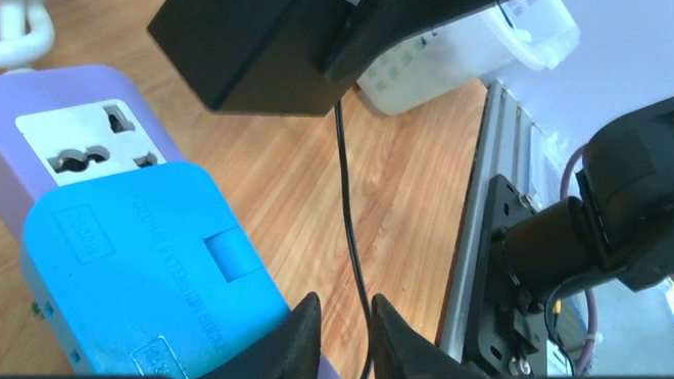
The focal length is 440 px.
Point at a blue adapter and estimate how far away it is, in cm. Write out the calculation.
Location: (151, 284)
Edges: (51, 324), (237, 221)
Span in the image = √((237 - 51)² + (324 - 221)²) = 213 px
True span ≈ 5.5 cm
Distance = focal length × true span / span in the image = 440 × 5.5 / 213 = 11.4 cm
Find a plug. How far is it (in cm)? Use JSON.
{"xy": [61, 124], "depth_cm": 13.0}
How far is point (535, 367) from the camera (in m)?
0.287
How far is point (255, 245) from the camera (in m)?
0.196
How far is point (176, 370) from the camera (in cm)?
10.4
